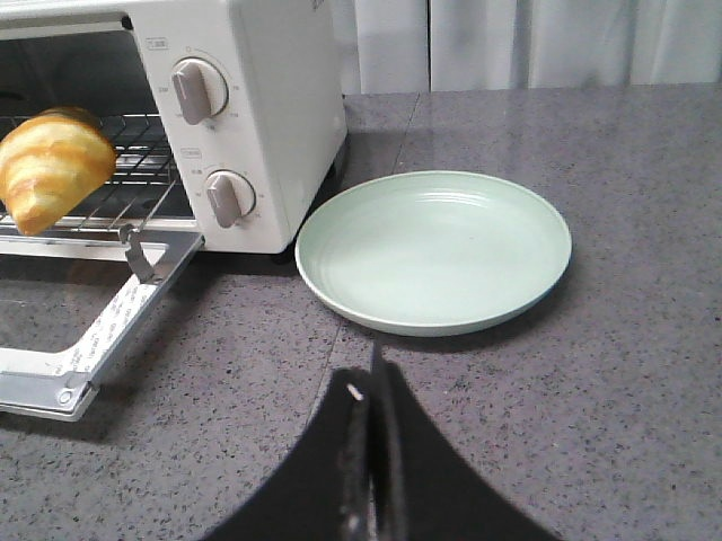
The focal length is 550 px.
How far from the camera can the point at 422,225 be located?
455mm

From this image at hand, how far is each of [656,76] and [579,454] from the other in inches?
20.98

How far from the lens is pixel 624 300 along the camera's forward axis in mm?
368

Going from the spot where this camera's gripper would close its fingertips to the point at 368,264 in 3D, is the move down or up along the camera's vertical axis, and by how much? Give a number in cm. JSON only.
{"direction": "up", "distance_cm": 2.7}

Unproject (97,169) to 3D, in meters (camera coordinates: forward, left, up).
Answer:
(0.397, 0.184, 0.062)

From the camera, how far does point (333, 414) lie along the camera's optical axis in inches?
3.60

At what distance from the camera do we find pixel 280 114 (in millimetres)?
380

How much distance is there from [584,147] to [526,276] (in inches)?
9.07

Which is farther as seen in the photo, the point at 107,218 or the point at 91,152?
the point at 107,218

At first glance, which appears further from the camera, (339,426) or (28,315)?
(28,315)

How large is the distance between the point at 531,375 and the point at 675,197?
0.24m

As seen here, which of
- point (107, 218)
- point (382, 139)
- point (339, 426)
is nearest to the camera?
point (339, 426)

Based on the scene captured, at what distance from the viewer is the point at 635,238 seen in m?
0.42

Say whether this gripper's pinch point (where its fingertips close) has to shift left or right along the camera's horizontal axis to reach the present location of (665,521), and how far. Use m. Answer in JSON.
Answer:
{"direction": "right", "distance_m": 0.135}

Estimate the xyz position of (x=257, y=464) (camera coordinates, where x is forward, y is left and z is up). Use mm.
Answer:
(297, 53, -110)

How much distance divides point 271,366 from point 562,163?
13.40 inches

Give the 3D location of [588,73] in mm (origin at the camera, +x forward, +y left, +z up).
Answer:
(662, -273, 217)

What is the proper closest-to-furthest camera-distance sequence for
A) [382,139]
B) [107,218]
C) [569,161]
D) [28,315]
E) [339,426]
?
[339,426]
[28,315]
[107,218]
[569,161]
[382,139]

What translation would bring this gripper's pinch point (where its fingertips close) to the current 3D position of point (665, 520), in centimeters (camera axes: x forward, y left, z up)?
(13.5, -13.5, -8.6)

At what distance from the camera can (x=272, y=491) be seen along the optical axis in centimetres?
7.2

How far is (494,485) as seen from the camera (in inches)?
10.79

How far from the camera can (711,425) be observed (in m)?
0.29

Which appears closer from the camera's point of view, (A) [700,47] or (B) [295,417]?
(B) [295,417]

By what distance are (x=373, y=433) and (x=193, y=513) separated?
224 mm

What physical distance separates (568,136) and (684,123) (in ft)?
0.38

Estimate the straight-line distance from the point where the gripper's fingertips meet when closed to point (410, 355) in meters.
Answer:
0.24

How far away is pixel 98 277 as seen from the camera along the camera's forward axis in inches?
17.87
